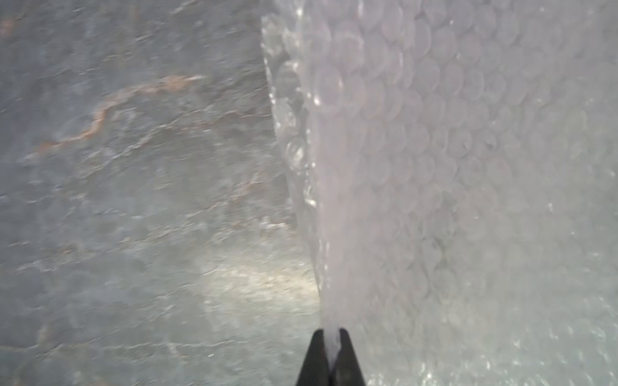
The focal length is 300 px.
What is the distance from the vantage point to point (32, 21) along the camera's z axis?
0.259 metres

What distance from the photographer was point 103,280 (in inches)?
10.88

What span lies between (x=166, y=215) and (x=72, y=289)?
0.119 m

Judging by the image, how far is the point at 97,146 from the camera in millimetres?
260

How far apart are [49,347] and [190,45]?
29.2 centimetres

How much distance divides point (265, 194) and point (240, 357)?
12.9cm

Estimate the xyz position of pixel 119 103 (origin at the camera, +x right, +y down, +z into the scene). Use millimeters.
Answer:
(-153, -69, 250)

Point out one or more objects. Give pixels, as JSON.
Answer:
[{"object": "bubble wrap", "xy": [498, 152]}]

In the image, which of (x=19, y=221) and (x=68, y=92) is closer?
(x=68, y=92)

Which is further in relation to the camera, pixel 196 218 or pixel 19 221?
pixel 19 221

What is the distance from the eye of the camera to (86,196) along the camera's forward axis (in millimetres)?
269

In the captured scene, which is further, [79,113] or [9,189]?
[9,189]

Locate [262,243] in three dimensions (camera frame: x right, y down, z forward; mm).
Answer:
(-35, 36, 237)

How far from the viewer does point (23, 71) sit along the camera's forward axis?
0.267 m

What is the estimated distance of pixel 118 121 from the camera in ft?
0.829

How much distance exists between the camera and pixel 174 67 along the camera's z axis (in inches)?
9.26

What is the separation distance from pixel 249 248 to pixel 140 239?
0.097m

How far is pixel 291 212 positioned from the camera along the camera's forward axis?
0.228m
